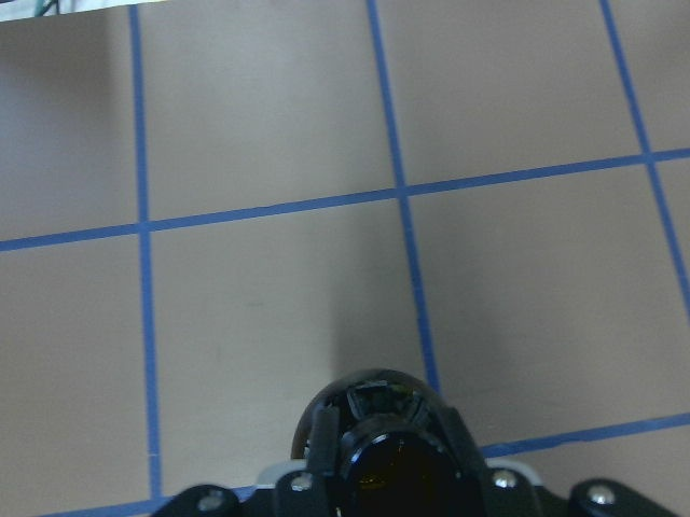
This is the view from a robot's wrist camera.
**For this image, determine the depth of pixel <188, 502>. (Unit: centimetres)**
Roughly 10.4 centimetres.

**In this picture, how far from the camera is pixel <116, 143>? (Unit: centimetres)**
Roughly 48.1 centimetres.

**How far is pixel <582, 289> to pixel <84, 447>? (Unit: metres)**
Roughly 0.458 metres.

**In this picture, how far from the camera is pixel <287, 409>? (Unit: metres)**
Roughly 0.427 metres.

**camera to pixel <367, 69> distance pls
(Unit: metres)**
Roughly 0.501 metres.

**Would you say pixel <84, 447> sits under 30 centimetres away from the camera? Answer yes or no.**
No.

